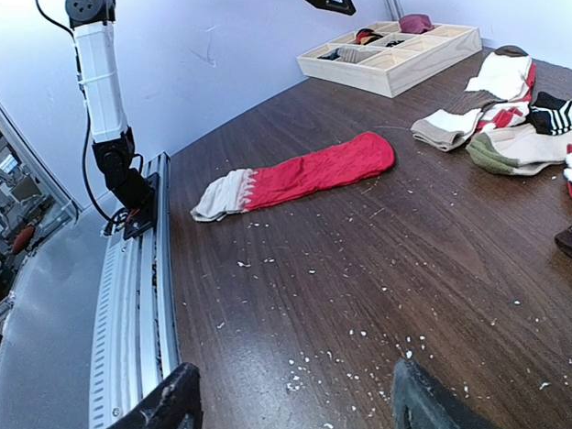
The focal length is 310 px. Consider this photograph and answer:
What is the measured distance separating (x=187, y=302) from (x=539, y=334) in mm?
331

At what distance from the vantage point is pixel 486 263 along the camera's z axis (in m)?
0.213

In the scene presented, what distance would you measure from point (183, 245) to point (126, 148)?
0.204m

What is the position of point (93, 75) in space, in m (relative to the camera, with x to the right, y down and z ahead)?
(-0.292, -0.209, 0.378)

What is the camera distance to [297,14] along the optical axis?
25.58 inches

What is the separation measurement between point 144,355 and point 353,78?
545 mm

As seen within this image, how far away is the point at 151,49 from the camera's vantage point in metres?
0.585

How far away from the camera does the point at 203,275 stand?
0.344m

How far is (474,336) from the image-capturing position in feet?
0.589

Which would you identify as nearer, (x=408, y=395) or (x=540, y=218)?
(x=408, y=395)

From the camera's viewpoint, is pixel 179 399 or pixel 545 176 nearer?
pixel 179 399

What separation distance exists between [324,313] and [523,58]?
49.9 centimetres

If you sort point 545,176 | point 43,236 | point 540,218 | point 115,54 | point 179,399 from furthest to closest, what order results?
1. point 43,236
2. point 115,54
3. point 545,176
4. point 540,218
5. point 179,399

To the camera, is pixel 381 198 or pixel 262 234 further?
pixel 262 234

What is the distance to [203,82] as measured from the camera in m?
0.666

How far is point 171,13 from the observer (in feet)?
1.823

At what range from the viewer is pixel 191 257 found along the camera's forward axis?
1.242ft

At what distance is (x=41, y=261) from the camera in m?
0.626

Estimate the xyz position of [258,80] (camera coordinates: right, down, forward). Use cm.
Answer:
(-6.7, -32.6, 70.8)

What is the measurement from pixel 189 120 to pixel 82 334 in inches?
20.82

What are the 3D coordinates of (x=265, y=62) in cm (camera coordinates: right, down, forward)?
(-5.1, -36.6, 69.0)

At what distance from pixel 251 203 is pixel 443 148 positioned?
0.244m

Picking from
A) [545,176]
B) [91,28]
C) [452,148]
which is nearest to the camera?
[545,176]
